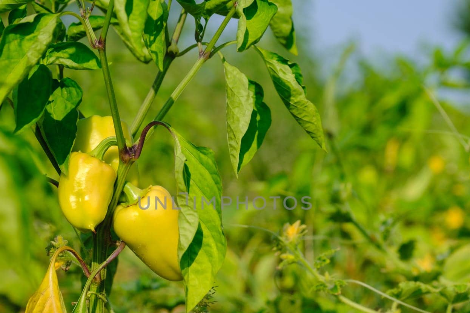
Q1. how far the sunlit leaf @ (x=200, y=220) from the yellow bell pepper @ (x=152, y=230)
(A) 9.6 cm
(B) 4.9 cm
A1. (B)

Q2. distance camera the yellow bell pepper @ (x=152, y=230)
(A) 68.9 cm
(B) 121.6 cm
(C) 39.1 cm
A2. (A)

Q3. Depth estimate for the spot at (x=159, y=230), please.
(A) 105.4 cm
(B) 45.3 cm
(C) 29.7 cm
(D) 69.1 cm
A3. (D)

